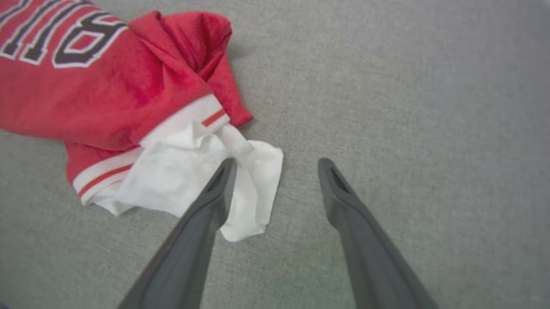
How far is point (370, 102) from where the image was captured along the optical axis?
6.36 inches

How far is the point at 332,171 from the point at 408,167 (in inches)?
3.18

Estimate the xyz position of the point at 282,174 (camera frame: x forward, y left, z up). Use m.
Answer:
(0.143, -0.006, -0.015)

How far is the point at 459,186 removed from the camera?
139 millimetres

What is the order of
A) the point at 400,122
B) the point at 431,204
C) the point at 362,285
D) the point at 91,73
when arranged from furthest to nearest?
1. the point at 400,122
2. the point at 431,204
3. the point at 91,73
4. the point at 362,285

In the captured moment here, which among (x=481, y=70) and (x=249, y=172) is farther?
(x=481, y=70)

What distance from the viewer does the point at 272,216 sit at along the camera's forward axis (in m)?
0.14

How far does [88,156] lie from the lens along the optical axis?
13.3 cm

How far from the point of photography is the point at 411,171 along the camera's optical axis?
0.470 ft

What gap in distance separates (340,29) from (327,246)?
18.0 cm

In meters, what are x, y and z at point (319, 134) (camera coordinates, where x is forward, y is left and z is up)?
(0.152, -0.033, 0.013)

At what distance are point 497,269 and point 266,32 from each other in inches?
9.47

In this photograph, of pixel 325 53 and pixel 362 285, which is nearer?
pixel 362 285

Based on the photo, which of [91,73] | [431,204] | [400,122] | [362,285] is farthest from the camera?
[400,122]

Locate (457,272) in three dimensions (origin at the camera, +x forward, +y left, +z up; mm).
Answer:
(124, -114, -74)

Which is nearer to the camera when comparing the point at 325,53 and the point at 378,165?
the point at 378,165

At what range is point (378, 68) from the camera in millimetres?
172

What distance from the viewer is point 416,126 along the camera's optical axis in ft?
0.51

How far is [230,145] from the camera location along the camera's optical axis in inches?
4.84

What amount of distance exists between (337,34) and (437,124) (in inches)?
4.37

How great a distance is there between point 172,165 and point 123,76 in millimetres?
62

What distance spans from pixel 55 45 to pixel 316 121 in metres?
0.17

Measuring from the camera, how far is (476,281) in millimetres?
122
